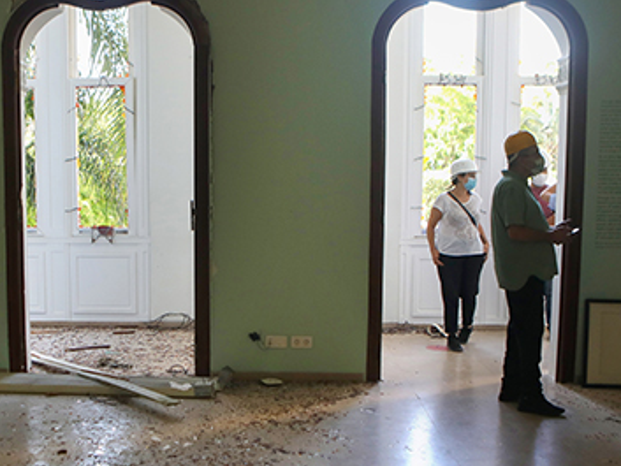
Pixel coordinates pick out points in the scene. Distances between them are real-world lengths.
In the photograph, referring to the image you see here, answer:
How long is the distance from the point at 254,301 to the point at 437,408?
4.49ft

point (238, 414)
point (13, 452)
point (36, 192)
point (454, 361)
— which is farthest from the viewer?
point (36, 192)

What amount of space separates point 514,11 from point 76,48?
397 cm

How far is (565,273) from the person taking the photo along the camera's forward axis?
5.15 meters

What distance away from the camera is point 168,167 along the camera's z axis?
22.8 feet

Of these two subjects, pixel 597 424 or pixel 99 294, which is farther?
pixel 99 294

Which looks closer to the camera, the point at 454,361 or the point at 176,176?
the point at 454,361

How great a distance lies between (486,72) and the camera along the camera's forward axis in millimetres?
6977

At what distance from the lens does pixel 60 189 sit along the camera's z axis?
22.7ft

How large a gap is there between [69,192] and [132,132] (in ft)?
2.67

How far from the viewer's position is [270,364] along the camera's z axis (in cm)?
513

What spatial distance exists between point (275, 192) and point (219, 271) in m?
0.65

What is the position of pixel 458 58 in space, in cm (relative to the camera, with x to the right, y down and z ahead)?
(133, -158, 700)

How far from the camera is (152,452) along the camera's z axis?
381 cm

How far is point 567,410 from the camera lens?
4703 mm

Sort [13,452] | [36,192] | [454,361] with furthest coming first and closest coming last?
[36,192]
[454,361]
[13,452]

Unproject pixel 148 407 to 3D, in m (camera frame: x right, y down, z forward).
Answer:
(-0.99, 1.06, 4.57)

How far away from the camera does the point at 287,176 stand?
5055 millimetres

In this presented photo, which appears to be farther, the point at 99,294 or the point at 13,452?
the point at 99,294

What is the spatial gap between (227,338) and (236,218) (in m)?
0.81

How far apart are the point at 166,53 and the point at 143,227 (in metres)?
1.61

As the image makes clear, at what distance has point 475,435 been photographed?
166 inches

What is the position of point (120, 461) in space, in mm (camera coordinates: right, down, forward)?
(-940, 1129, 3685)
